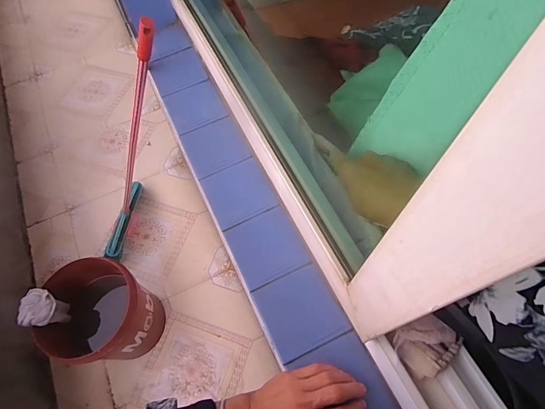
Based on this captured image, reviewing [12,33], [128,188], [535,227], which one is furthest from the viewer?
[12,33]

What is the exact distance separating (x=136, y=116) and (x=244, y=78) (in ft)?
1.325

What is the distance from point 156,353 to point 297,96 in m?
1.084

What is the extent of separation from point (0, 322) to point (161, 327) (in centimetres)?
53.7

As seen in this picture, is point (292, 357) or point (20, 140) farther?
point (20, 140)

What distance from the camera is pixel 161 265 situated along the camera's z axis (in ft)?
4.623

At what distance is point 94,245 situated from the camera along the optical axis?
153.7 cm

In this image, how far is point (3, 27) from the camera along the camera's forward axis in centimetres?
199.5

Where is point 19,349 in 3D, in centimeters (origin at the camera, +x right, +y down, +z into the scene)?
(-89.7, 51.6, 113.5)

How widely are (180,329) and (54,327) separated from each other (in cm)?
42.7

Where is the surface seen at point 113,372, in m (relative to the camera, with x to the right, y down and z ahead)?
(-0.609, 0.641, 1.225)

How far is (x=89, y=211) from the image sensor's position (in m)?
1.565

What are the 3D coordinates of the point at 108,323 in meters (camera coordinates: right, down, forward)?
(-0.650, 0.470, 1.279)

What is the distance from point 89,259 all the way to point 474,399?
111.5 cm

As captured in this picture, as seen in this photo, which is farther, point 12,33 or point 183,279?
point 12,33

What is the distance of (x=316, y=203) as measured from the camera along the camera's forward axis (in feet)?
1.241

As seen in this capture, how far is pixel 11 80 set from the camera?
1933mm

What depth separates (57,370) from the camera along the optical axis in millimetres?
1159

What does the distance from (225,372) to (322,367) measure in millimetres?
944

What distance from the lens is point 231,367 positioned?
1.194 meters

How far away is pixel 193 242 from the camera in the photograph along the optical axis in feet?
4.674

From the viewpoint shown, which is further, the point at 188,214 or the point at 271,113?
the point at 188,214

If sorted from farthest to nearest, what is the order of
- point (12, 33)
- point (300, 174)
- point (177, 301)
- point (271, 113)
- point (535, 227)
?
point (12, 33), point (177, 301), point (271, 113), point (300, 174), point (535, 227)
